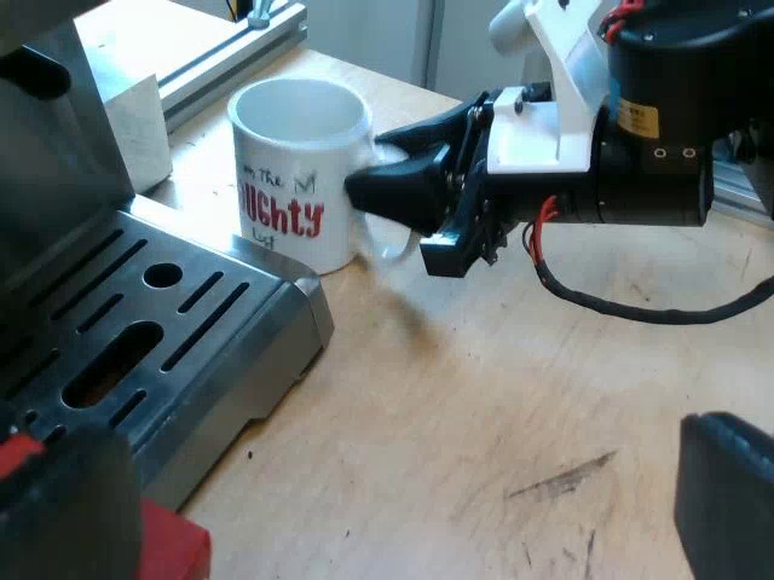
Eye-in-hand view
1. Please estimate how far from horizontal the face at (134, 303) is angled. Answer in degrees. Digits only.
1
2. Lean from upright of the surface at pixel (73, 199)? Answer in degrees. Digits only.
3
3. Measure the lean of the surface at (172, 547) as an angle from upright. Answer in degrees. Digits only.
87
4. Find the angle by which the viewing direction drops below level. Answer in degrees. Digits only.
44
